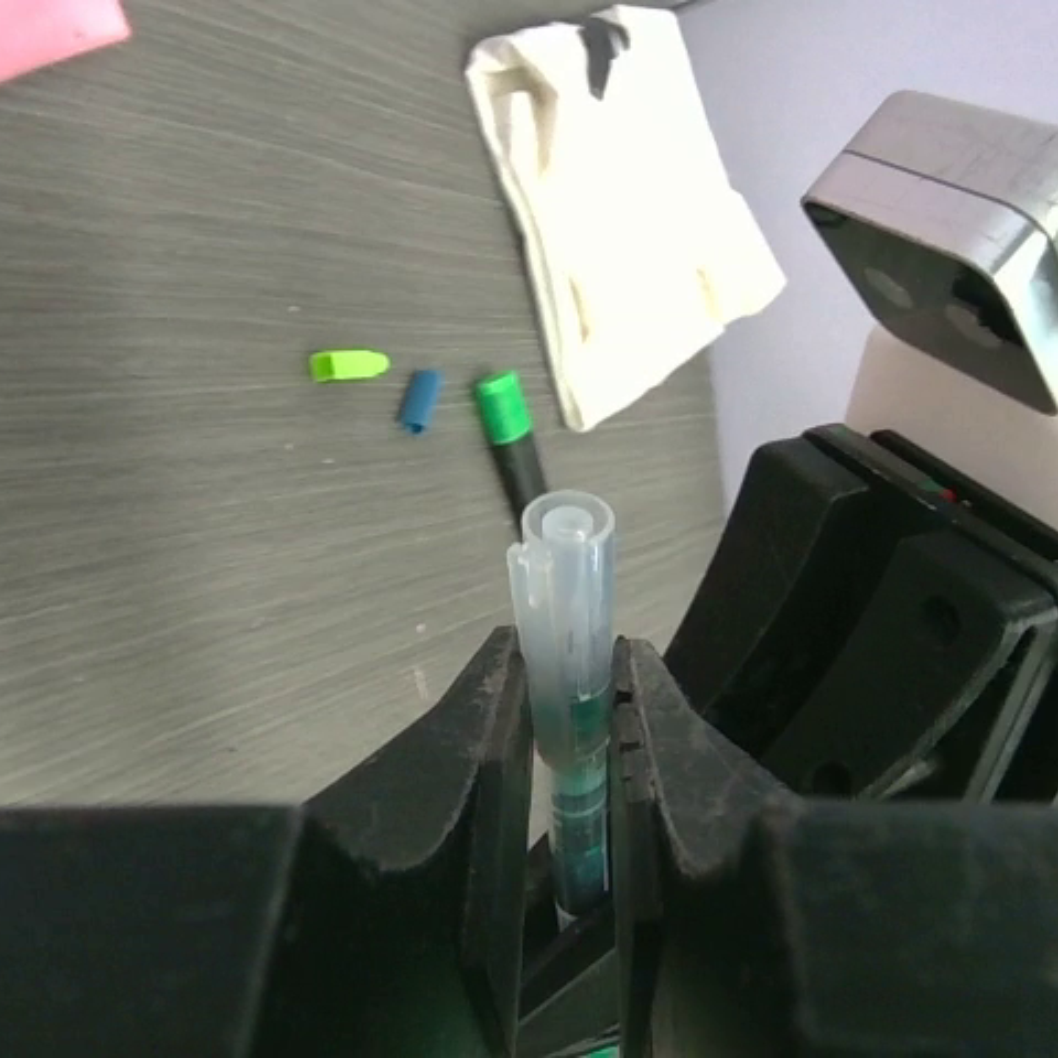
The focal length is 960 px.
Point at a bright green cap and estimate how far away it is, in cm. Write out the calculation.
Pixel: (338, 364)
Edge pixels: (311, 364), (389, 364)
Span in pixels = 389 - 311 = 78 px
Actual span: about 3.5 cm
Distance = focal length * actual span / span in pixels = 960 * 3.5 / 78 = 43.1 cm
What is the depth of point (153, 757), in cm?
32.5
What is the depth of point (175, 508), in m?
0.338
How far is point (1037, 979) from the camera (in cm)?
3.0
